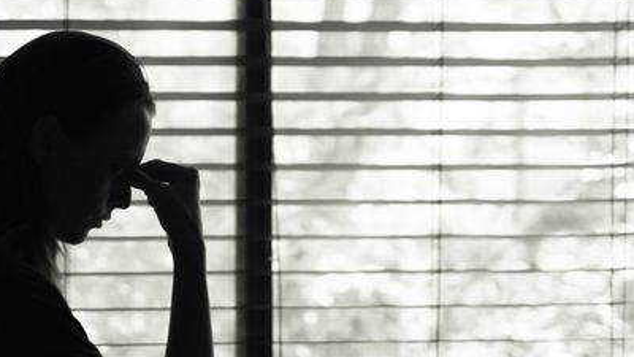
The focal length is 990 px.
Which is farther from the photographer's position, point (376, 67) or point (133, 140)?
point (376, 67)

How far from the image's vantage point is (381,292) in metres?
1.92

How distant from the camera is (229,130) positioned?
181cm

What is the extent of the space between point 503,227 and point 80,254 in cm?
82

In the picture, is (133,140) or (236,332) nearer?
(133,140)

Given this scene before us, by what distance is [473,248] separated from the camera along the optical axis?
1983 millimetres

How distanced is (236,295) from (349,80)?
46 centimetres

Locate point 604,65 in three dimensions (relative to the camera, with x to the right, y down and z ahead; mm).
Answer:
(554, -217, 1958)

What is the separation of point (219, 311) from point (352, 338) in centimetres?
26

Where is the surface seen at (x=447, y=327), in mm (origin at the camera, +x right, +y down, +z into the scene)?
(253, 289, 1939)

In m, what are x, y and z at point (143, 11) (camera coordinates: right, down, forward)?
(-0.33, -0.31, 1.86)

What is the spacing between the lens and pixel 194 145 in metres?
1.87

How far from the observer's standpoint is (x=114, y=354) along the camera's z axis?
186 cm

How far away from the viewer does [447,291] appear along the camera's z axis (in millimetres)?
1942

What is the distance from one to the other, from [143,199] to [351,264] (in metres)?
0.42

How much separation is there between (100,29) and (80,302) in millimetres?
508

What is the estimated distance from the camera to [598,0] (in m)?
2.00

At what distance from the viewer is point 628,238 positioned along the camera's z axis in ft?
6.52

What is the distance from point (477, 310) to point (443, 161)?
0.30m

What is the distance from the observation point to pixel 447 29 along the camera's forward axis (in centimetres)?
187
